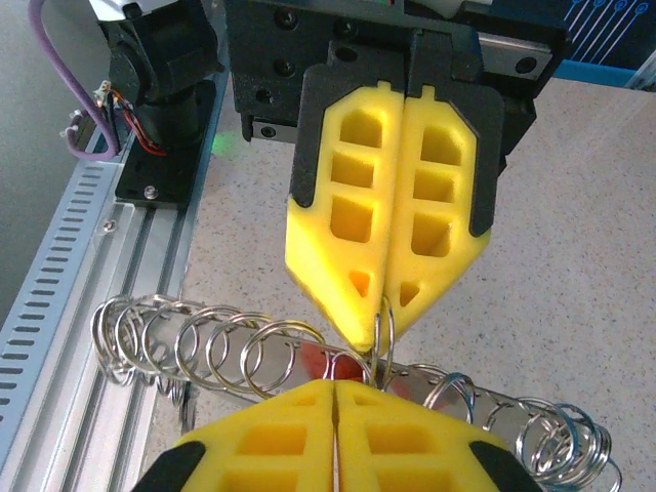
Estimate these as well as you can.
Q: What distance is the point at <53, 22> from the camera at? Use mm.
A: 530 millimeters
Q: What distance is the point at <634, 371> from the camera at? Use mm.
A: 384 millimeters
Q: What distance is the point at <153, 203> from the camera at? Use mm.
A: 392 millimeters
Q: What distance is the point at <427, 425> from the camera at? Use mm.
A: 68 millimeters
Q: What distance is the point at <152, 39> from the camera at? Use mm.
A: 318 millimeters
